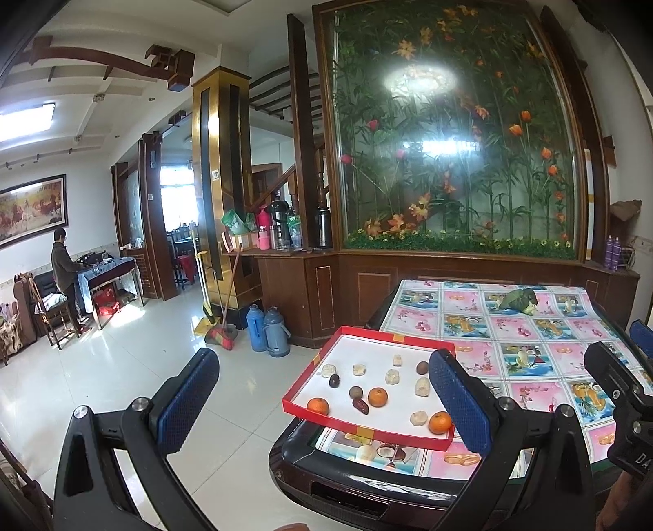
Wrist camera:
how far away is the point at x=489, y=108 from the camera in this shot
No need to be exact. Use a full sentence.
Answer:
The distance from the camera to the point at x=489, y=108 is 1.1 m.
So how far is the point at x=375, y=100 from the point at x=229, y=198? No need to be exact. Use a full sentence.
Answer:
From the point at x=375, y=100 to the point at x=229, y=198 it is 1.5 m.
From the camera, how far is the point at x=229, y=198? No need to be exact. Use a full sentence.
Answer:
From the viewpoint of this photo, the point at x=229, y=198 is 2.1 m away.
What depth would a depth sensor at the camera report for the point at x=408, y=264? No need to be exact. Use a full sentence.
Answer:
From the viewpoint of this photo, the point at x=408, y=264 is 1.6 m away.
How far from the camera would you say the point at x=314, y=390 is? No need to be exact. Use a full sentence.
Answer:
The distance between the lens and the point at x=314, y=390 is 0.4 m.
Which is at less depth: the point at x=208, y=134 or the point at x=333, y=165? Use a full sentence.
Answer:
For the point at x=208, y=134 versus the point at x=333, y=165, closer to the camera is the point at x=333, y=165.
